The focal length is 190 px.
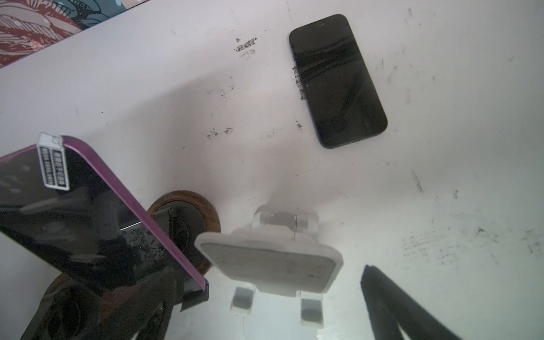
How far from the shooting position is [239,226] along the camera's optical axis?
0.665ft

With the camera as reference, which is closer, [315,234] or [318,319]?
[318,319]

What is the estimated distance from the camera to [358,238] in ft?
0.61

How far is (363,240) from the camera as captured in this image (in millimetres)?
184

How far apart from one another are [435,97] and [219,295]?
296 mm

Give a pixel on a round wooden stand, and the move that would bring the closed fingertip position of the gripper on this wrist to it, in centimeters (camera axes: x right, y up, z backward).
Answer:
[182, 217], offset (-9.2, 0.1, -10.5)

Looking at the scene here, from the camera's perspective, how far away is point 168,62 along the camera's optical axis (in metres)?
0.26

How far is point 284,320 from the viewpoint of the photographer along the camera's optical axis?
0.18 metres

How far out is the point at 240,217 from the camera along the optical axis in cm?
20.4

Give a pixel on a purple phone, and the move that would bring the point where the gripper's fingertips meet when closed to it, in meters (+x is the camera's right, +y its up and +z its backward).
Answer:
(74, 220), offset (-0.113, 0.021, -0.016)

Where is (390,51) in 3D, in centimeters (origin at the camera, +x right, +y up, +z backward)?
(13.8, 12.5, -22.1)

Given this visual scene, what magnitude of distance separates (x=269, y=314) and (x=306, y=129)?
0.590ft

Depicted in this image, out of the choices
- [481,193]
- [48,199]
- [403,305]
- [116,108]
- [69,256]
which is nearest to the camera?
[403,305]

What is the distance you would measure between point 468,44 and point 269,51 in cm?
22.3

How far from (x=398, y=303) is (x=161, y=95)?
298mm

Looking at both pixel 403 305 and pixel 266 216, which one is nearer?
pixel 403 305

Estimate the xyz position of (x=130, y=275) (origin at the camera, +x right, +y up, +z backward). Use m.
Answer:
(-0.102, -0.074, -0.139)

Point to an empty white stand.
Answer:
[271, 262]

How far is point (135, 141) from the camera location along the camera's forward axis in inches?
9.60

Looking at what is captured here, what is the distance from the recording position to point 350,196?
19.4cm
